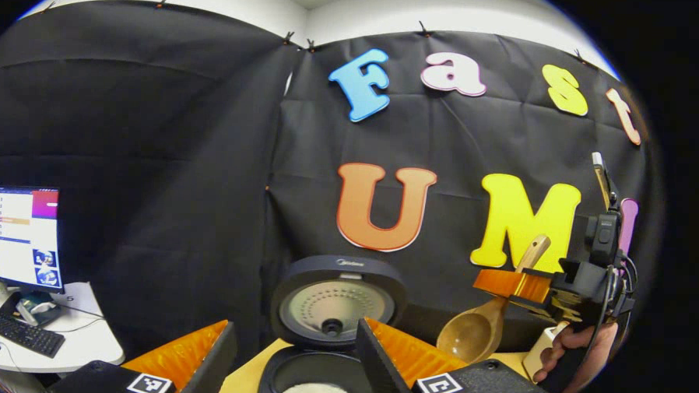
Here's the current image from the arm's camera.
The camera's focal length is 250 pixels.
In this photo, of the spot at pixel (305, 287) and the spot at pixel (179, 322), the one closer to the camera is the spot at pixel (305, 287).
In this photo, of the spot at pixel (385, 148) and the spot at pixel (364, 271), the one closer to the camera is the spot at pixel (364, 271).
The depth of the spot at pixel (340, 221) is 79 centimeters.
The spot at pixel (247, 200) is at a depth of 81 centimeters.
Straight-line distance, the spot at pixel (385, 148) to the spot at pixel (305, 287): 60 centimeters.
